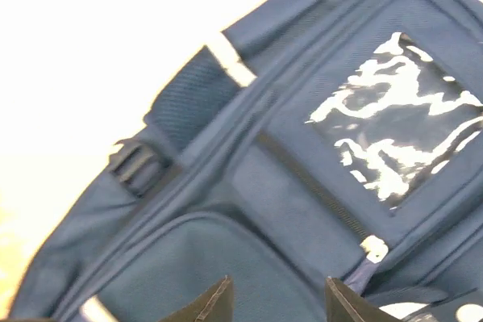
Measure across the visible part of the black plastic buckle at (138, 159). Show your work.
Real span ~ 2.8 cm
Edge pixels: (118, 180), (151, 146)
Span in the image = sqrt((151 - 118)**2 + (180 - 146)**2) = 47 px
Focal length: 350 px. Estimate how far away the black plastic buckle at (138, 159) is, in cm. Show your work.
Distance from the camera = focal length * real span / span in the image = 350 * 2.8 / 47 = 20.9 cm
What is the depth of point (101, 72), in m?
0.237
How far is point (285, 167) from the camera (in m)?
0.210
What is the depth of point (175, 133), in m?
0.211
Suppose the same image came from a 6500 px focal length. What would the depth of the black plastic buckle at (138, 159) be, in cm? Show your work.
Distance from the camera = focal length * real span / span in the image = 6500 * 2.8 / 47 = 387.2 cm
